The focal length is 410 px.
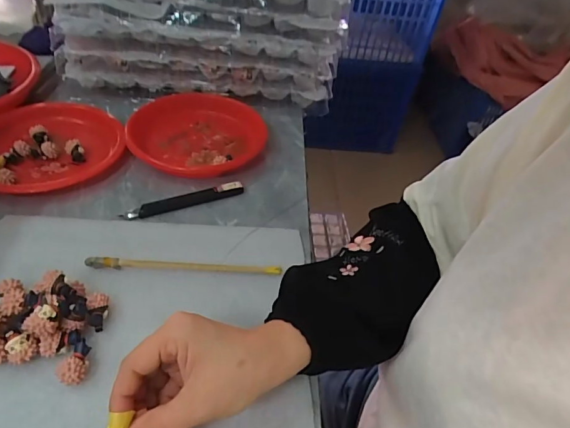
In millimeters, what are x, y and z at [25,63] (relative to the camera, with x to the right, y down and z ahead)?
(-429, -248, 656)

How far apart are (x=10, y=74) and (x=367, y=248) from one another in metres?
0.67

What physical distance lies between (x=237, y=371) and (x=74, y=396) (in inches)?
5.50

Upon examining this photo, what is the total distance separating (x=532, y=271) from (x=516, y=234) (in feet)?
0.09

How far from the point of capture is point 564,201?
222 millimetres

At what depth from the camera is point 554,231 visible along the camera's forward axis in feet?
0.72

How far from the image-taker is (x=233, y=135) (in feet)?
1.86

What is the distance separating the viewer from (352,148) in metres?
2.05

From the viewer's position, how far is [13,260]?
1.244ft

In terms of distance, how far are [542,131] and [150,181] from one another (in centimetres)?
39.8

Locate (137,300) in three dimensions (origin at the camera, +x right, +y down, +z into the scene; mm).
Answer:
(-132, 77, 362)

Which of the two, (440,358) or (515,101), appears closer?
(440,358)

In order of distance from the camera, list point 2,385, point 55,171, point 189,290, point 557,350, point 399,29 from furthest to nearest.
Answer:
point 399,29 → point 55,171 → point 189,290 → point 2,385 → point 557,350

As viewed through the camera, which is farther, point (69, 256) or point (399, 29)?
point (399, 29)

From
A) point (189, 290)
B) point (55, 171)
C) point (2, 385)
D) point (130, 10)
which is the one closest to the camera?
point (2, 385)

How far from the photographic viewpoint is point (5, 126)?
501mm

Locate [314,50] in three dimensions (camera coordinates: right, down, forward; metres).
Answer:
(0.042, -0.234, 0.591)

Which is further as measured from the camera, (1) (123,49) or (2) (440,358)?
(1) (123,49)

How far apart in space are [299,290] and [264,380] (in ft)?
0.27

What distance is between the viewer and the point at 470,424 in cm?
23.1

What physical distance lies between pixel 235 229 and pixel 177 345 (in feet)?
0.65

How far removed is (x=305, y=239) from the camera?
44.3 centimetres

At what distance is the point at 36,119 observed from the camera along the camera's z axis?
1.712ft
